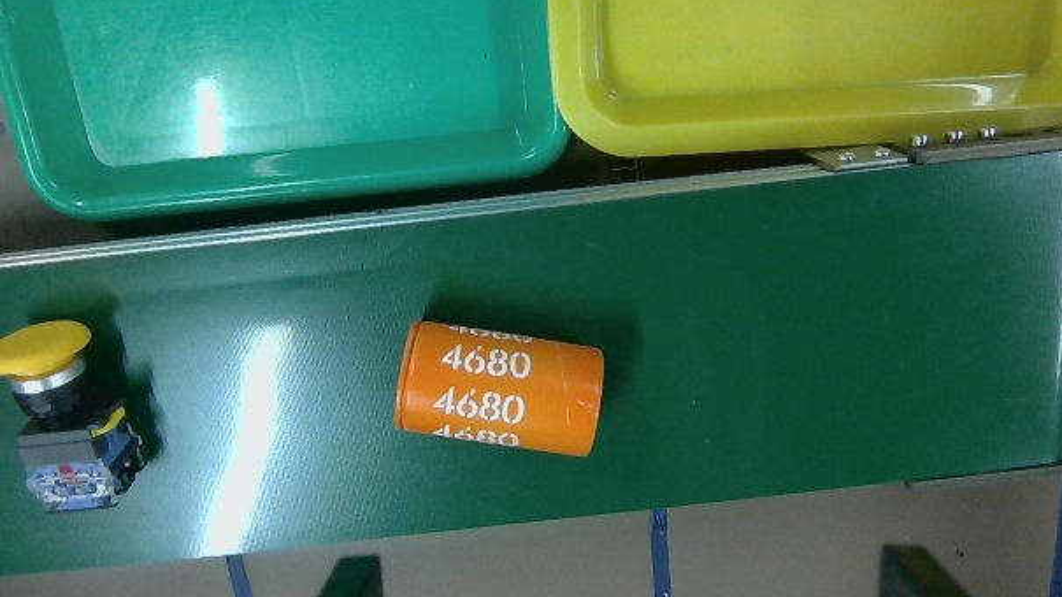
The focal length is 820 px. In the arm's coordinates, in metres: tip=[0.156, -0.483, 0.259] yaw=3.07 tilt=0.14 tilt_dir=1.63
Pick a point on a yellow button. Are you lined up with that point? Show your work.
Yellow button: at (41, 348)
Going straight down, the gripper lands at: (584, 296)
Offset right in the image ≈ -0.223 m
Offset up in the image ≈ -0.011 m
Image right, in the arm's axes = (cos(yaw), sin(yaw)) = (cos(3.07), sin(3.07)) = (-0.997, 0.072)
Image up, in the arm's axes = (-sin(yaw), cos(yaw)) = (-0.072, -0.997)
Move = offset right * image right + offset up * image up = -0.223 * (-0.997, 0.072) + (-0.011) * (-0.072, -0.997) = (0.223, -0.005) m
Goal = tip + move = (0.156, -0.483) + (0.223, -0.005) = (0.379, -0.488) m
Distance to move = sqrt(0.223^2 + (-0.005)^2) = 0.223 m
Lined up (within 0.02 m)? 0.223 >= 0.02, so no
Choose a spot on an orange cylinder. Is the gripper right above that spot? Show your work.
Orange cylinder: at (485, 387)
Going straight down, the gripper lands at: (584, 296)
Offset right in the image ≈ -0.042 m
Offset up in the image ≈ -0.029 m
Image right, in the arm's axes = (cos(yaw), sin(yaw)) = (cos(3.07), sin(3.07)) = (-0.997, 0.072)
Image up, in the arm's axes = (-sin(yaw), cos(yaw)) = (-0.072, -0.997)
Move = offset right * image right + offset up * image up = -0.042 * (-0.997, 0.072) + (-0.029) * (-0.072, -0.997) = (0.044, 0.026) m
Goal = tip + move = (0.156, -0.483) + (0.044, 0.026) = (0.200, -0.457) m
Distance to move = sqrt(0.044^2 + 0.026^2) = 0.051 m
Lined up (within 0.02 m)? 0.051 >= 0.02, so no
